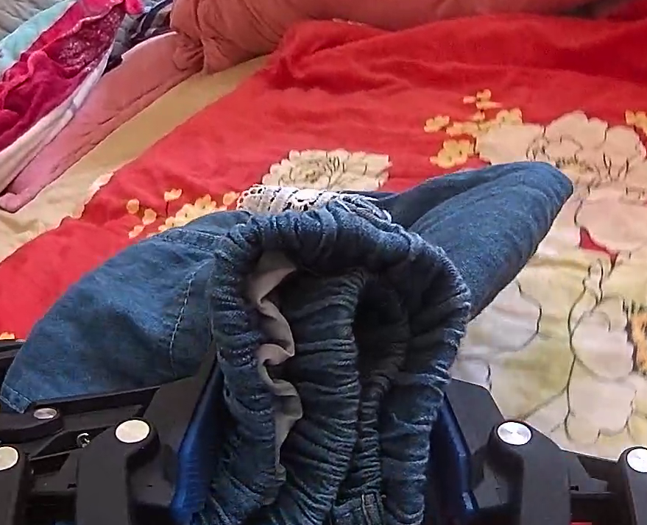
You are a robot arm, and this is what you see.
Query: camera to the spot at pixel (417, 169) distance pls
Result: 0.325 m from the camera.
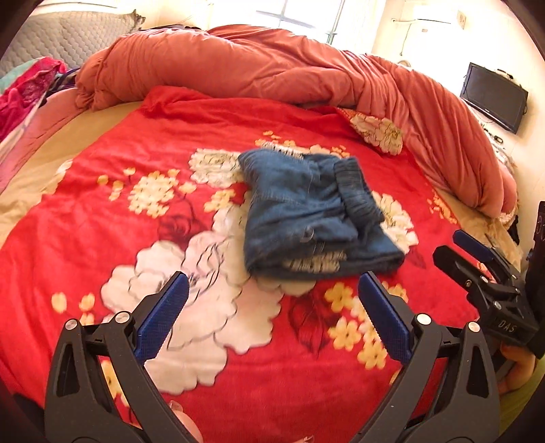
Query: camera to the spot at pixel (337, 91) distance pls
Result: 0.489 m from the camera.
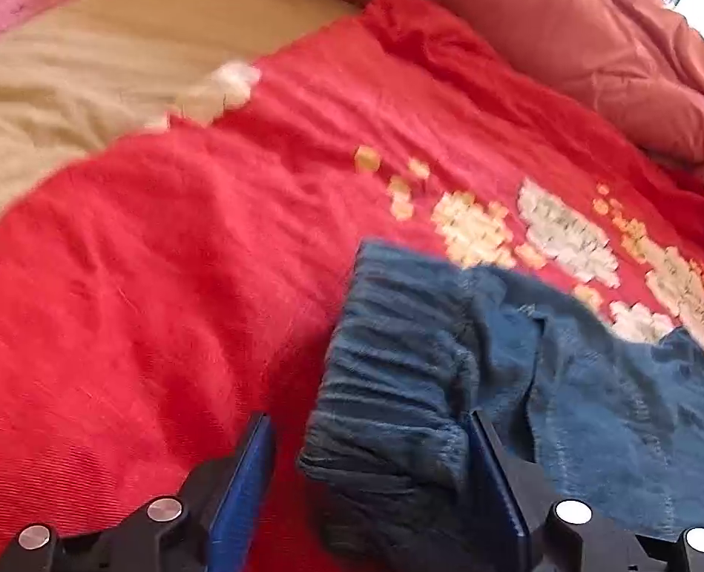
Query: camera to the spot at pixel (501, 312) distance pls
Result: 0.165 m from the camera.
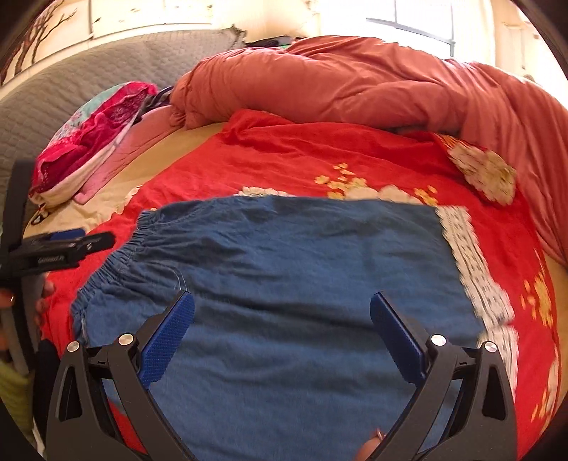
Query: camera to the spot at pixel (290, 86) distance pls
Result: 0.450 m from the camera.
